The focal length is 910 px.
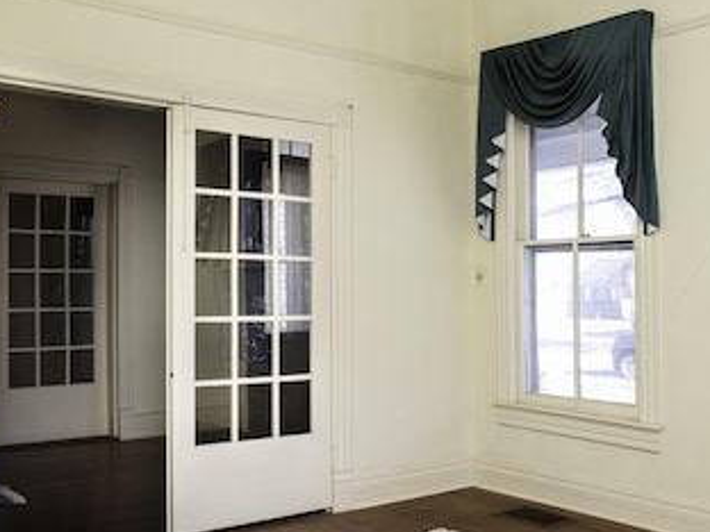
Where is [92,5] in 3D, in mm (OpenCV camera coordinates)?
(-1280, -1294, 4731)

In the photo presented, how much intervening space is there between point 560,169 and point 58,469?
14.1 ft

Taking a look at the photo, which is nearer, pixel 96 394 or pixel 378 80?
pixel 378 80

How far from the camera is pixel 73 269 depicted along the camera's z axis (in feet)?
28.4

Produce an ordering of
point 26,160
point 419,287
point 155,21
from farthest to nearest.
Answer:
point 26,160
point 419,287
point 155,21

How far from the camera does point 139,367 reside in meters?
8.55

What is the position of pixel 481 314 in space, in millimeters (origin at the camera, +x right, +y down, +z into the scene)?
(841, 323, 5970)

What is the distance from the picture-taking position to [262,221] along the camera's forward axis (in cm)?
525

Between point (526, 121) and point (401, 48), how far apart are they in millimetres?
937

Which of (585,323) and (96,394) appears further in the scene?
(96,394)

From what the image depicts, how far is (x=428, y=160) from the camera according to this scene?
231 inches

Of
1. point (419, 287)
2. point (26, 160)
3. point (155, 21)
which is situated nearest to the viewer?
point (155, 21)

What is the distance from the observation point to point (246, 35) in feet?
17.0

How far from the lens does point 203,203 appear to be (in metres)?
5.10

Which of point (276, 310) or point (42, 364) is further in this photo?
point (42, 364)

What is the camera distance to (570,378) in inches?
212

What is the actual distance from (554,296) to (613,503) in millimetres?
1282

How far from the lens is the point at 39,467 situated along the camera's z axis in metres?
7.17

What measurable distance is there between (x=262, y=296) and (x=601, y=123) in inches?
86.4

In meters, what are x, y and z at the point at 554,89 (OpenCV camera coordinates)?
(1.17, -1.04, 5.24)

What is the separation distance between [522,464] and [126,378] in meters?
4.18

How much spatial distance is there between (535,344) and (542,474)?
0.80m

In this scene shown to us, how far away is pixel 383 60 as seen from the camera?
18.6 feet
